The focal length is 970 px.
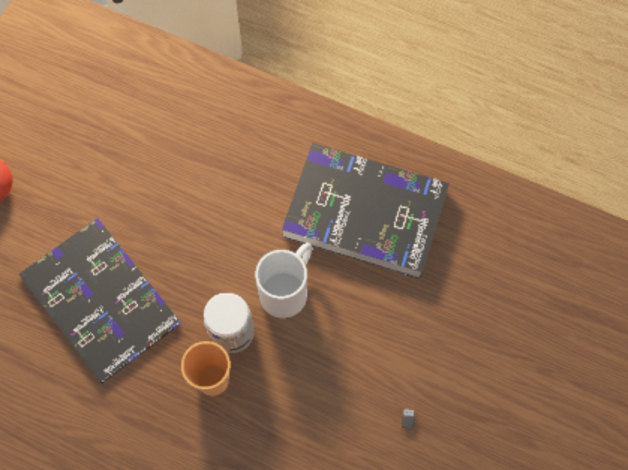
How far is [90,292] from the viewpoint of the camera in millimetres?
1479

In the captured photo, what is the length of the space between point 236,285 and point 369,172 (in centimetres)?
27.4

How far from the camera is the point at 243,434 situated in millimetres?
1419

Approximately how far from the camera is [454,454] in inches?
55.52

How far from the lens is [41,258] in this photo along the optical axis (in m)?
1.497

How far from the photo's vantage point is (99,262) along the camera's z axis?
149.5cm

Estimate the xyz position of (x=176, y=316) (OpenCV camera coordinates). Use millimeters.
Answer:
(-209, 124, 1466)

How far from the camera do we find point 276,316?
1.477 meters

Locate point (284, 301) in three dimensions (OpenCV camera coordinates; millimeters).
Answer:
(-43, 96, 1395)

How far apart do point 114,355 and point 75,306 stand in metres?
0.100

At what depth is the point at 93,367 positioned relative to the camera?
1.439 metres

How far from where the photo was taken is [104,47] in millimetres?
1639

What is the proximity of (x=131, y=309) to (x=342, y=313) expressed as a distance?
1.057 ft
